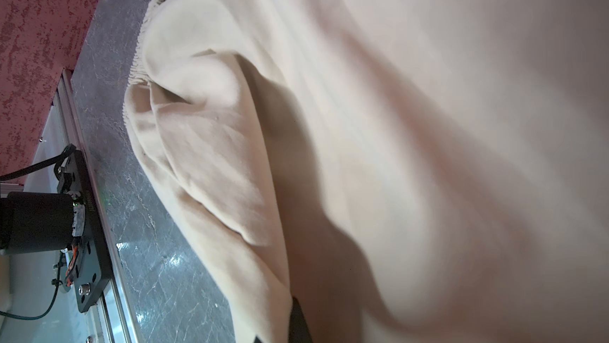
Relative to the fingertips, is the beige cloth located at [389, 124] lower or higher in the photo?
higher
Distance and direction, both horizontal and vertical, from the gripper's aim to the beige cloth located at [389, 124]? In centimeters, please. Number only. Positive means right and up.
[4, 7]
